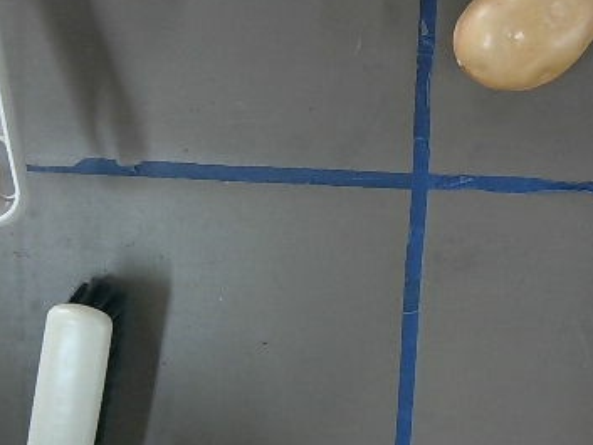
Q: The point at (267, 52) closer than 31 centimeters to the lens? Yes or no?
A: No
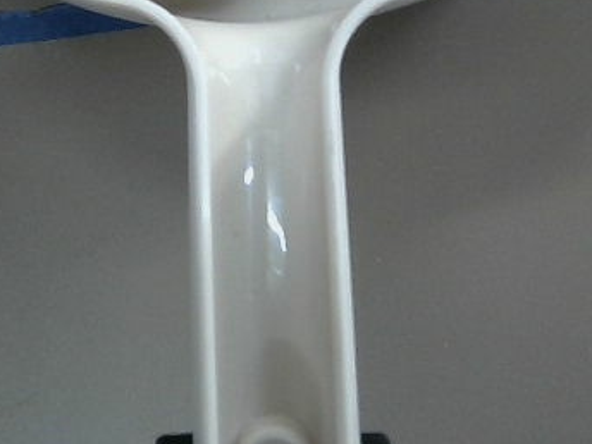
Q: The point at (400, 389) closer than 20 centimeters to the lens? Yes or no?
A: No
